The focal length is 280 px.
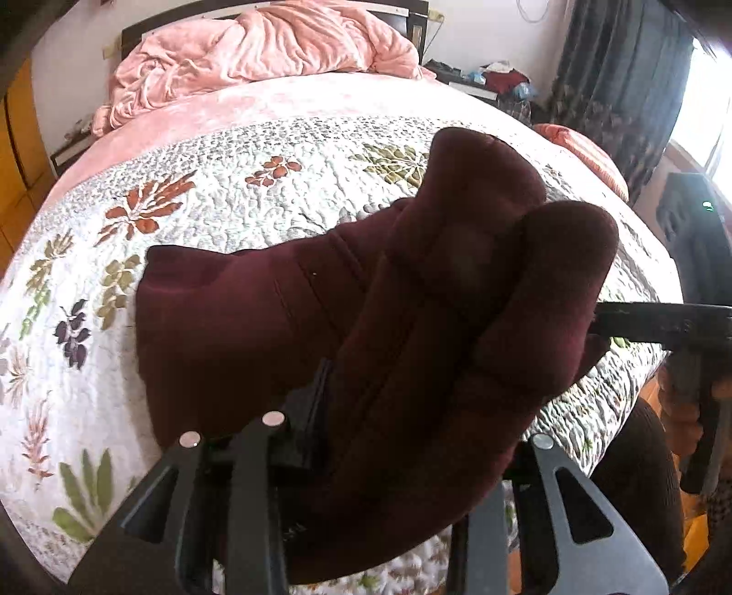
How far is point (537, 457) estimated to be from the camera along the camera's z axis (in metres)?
0.06

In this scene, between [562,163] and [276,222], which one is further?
[562,163]

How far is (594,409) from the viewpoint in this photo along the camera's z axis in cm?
20.5

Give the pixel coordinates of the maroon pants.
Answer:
(412, 366)

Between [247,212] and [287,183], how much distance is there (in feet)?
0.26

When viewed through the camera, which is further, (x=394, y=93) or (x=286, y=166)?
(x=394, y=93)

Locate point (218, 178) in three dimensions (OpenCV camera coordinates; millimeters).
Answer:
(-228, -188, 357)

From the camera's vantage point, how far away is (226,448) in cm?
7.0

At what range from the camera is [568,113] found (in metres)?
1.62

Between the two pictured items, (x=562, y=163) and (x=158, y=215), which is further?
(x=562, y=163)

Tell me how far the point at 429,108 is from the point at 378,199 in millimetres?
658

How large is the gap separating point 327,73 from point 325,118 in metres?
0.76

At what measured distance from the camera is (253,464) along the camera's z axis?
0.206 feet

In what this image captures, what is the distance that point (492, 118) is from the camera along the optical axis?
0.87 meters

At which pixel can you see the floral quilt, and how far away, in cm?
[229,183], 34.9 cm

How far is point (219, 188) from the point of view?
0.34m

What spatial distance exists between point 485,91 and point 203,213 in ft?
6.76

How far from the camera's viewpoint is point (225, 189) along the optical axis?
33.9cm

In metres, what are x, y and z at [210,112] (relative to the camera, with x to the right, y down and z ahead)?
(-0.461, -0.551, 0.588)
